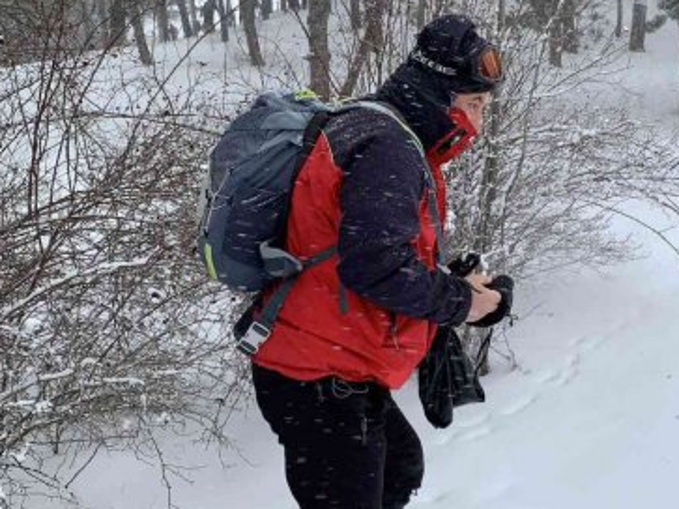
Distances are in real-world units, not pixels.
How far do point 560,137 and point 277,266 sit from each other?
11.0 feet

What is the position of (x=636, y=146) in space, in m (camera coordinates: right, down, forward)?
(1.67, -0.60, 5.38)

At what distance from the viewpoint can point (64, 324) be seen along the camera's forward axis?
12.2 feet

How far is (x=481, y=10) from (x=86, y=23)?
205 cm

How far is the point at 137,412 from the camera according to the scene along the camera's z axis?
4438 mm

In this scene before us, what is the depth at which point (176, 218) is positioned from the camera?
172 inches

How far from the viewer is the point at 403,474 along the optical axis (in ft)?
8.60

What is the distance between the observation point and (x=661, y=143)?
19.4 ft

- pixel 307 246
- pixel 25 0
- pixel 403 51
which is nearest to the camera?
pixel 307 246

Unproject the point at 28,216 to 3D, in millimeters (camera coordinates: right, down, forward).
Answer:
(-1101, -138, 3592)

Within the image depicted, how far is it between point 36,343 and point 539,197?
309cm

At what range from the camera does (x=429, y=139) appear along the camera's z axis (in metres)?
2.33

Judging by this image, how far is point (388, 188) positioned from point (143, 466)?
2829 mm

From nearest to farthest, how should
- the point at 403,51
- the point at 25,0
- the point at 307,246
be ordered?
the point at 307,246
the point at 25,0
the point at 403,51

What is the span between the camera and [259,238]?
2.21 metres

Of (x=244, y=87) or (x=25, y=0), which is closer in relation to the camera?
(x=25, y=0)

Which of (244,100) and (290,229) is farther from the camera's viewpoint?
(244,100)

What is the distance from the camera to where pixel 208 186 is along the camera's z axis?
2384 mm

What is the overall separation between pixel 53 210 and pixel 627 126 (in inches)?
127

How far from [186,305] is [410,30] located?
6.04 ft

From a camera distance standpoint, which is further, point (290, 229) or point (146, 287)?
point (146, 287)

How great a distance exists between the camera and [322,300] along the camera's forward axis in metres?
2.22

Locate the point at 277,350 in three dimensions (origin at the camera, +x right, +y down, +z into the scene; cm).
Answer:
(-14, 22, 229)
